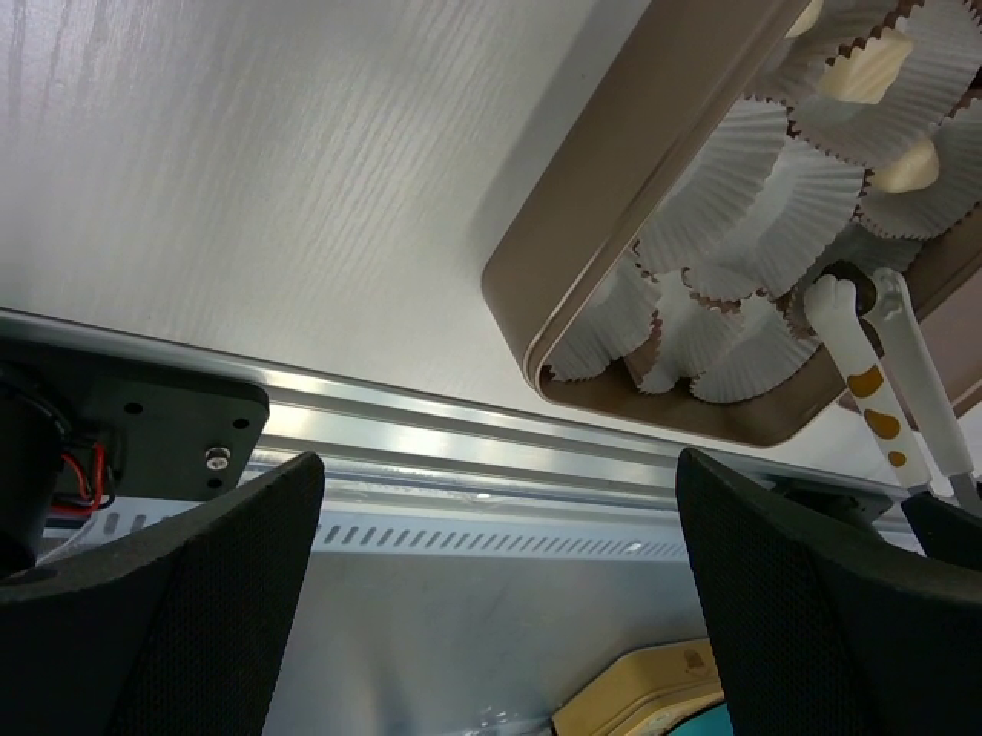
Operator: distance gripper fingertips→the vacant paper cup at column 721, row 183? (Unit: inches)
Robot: 6.0 inches
